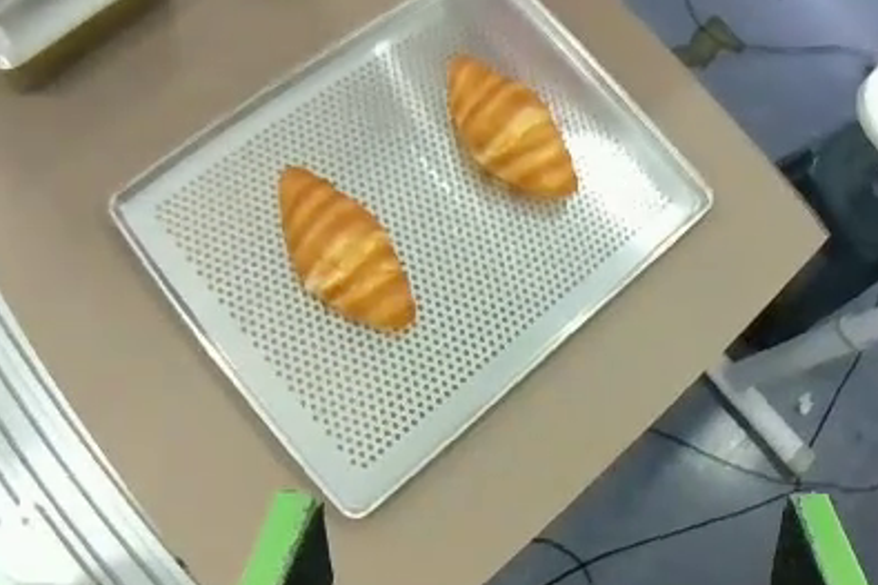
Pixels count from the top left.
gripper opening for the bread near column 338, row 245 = 7 cm
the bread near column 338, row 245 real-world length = 13 cm
